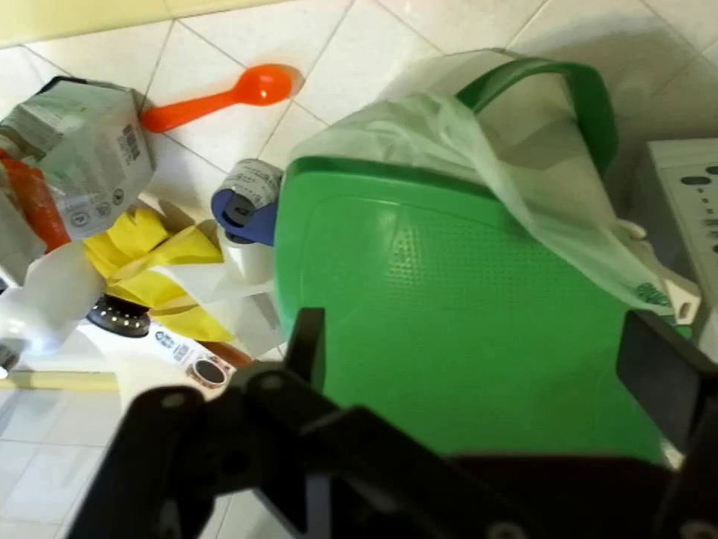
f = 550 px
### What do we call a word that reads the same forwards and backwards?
A palindrome

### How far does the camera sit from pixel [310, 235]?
Around 261 millimeters.

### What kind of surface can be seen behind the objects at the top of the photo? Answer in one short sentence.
It is a surface of pale tiles.

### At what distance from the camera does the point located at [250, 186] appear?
Around 486 millimeters.

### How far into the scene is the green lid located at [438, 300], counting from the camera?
Around 256 millimeters.

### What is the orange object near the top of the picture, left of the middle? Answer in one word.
Spoon

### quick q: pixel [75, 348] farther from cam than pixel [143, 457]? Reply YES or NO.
YES.

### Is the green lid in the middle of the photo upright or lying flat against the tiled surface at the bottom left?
It looks upright

